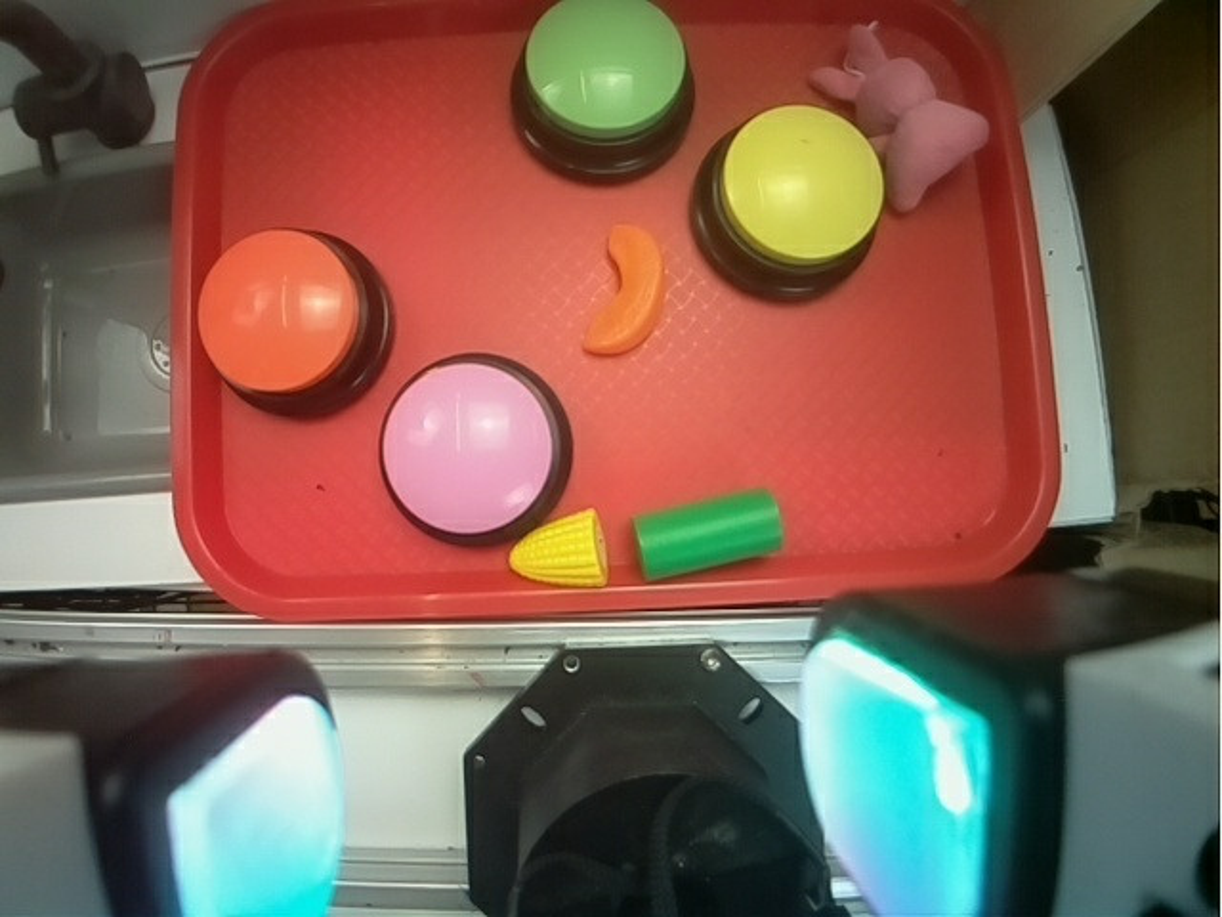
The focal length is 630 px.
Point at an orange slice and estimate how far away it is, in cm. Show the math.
Position in the image: (627, 289)
Edges: (616, 354), (645, 231)
Span in the image = √((645 - 616)² + (354 - 231)²) = 126 px
True span ≈ 6.0 cm
Depth = focal length · true span / span in the image = 630 · 6.0 / 126 = 30.0 cm
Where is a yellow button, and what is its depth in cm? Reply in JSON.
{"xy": [800, 184], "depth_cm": 26.4}
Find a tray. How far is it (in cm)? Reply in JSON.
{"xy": [955, 476], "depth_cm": 29.7}
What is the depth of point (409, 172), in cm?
29.8
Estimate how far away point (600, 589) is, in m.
0.276
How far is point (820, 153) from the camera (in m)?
0.265
